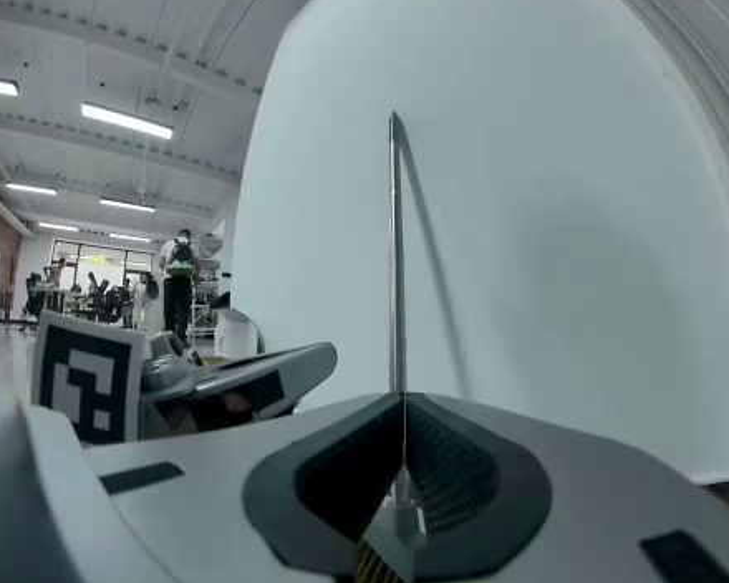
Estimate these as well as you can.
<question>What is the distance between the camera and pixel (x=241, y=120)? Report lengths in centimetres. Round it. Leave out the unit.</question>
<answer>293</answer>
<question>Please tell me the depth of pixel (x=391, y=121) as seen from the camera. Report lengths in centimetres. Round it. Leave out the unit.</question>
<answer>44</answer>
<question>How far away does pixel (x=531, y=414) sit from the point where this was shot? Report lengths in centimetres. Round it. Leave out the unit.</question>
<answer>27</answer>
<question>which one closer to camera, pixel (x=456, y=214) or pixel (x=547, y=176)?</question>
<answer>pixel (x=547, y=176)</answer>
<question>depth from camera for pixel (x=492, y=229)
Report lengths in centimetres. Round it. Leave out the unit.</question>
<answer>31</answer>
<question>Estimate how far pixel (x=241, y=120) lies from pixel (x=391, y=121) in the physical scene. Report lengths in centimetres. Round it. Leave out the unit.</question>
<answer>368</answer>
